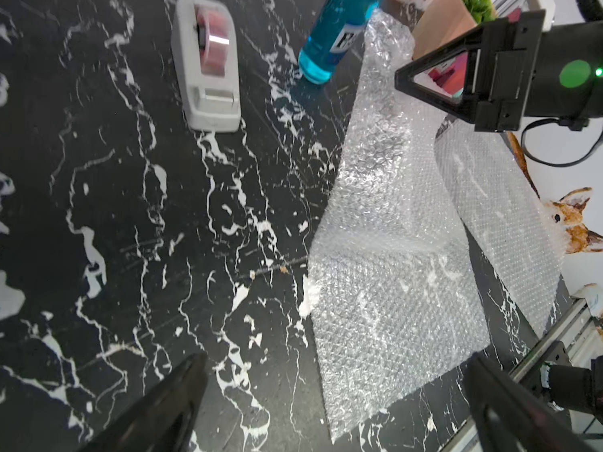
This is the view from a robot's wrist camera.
Q1. teleop check: sideways distance from claw to the bubble wrap at 391,290 in cm? Answer in JSON. Positive means right.
A1. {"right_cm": 7.1}

Q2. If the hand keeps moving straight where it points, how far until the fingertips are level with the bubble wrap at 391,290 in cm? Answer in JSON.
A2. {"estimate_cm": 21.7}

